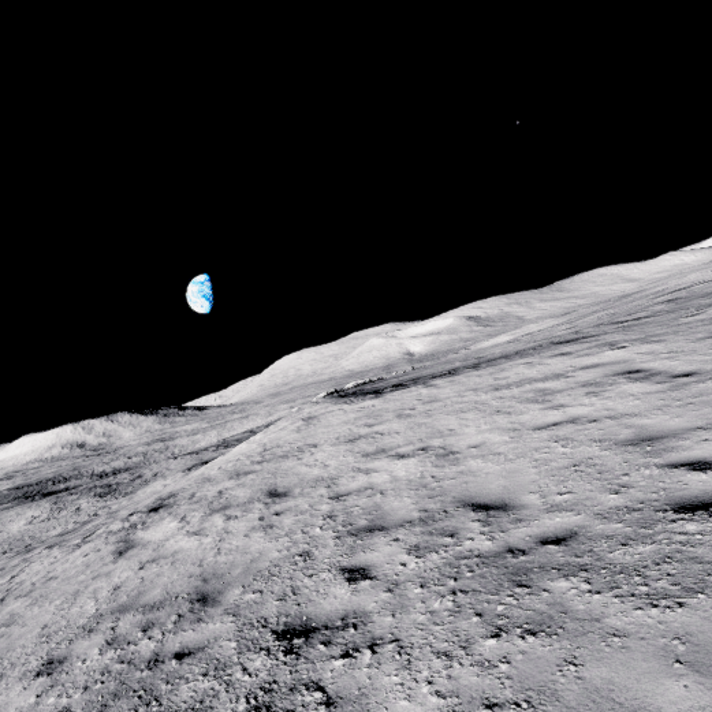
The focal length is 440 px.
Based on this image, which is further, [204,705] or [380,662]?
[204,705]

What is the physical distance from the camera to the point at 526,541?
14.6 ft

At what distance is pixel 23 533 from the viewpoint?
4305cm

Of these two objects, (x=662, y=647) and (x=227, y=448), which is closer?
(x=662, y=647)

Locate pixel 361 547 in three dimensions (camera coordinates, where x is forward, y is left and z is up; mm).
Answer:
(5763, -84, -2633)

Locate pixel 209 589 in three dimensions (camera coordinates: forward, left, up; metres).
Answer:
(6.14, 2.10, -3.41)

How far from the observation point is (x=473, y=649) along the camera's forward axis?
3.07 metres

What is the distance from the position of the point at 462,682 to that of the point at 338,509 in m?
4.99

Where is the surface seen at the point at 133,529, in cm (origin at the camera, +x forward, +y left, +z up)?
(1321, 677, -538)

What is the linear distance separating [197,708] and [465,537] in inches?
124

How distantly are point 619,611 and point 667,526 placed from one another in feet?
4.36

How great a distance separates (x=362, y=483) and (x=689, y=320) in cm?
1071

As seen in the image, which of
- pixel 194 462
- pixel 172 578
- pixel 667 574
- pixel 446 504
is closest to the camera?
pixel 667 574

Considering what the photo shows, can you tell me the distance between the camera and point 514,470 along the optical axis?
6522 millimetres

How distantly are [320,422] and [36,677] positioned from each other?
12.4 metres

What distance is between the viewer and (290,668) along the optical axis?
12.1 ft

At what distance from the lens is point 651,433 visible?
6.07 meters

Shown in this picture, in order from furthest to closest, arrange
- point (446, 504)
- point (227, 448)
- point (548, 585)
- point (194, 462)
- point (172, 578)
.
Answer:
point (227, 448) > point (194, 462) > point (172, 578) > point (446, 504) > point (548, 585)

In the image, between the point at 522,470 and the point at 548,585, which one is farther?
the point at 522,470

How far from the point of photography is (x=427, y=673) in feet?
9.92

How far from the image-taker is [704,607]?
2.69 metres

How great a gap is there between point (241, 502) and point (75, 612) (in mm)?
3973

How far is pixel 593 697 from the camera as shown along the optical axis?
91.4 inches
